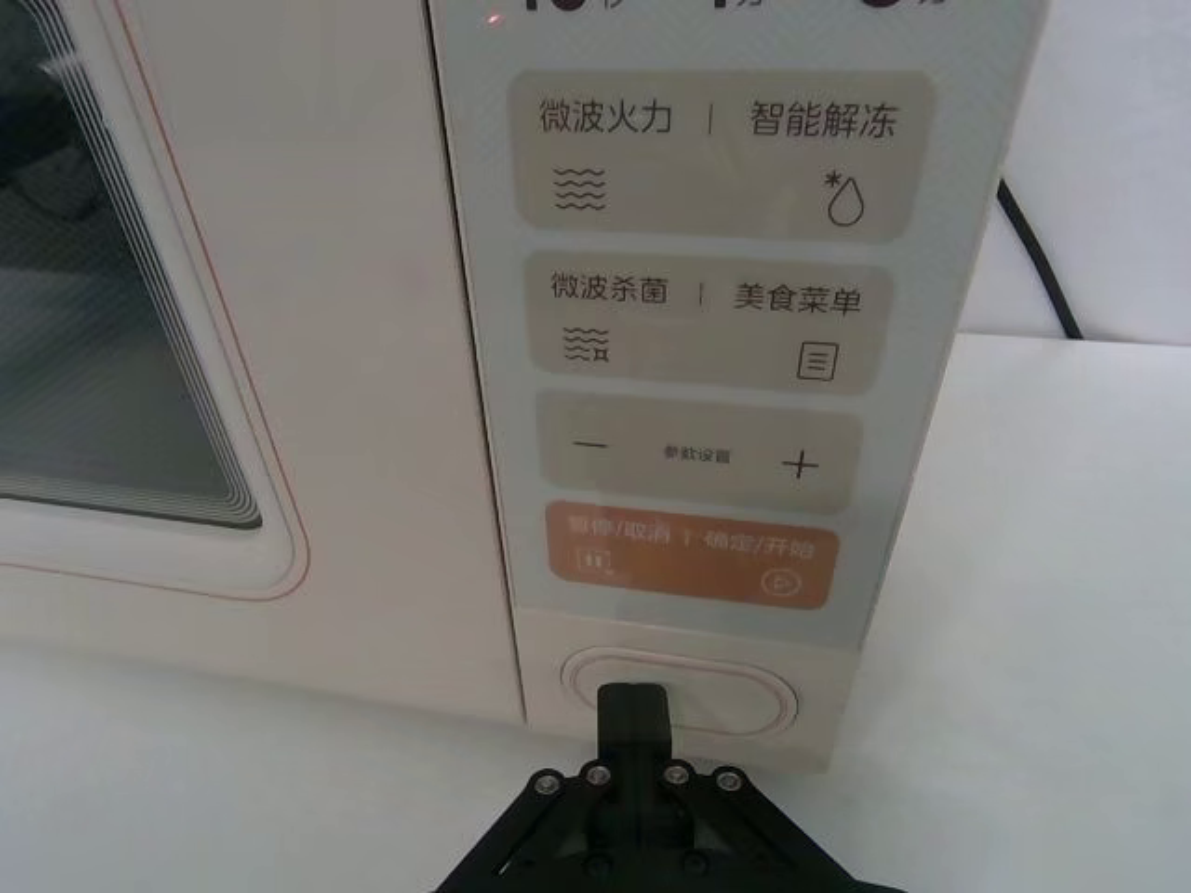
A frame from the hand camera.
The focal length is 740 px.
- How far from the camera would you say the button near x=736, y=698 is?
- Around 0.177 meters
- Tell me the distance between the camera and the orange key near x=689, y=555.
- Around 0.152 meters
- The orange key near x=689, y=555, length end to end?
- Around 0.059 meters
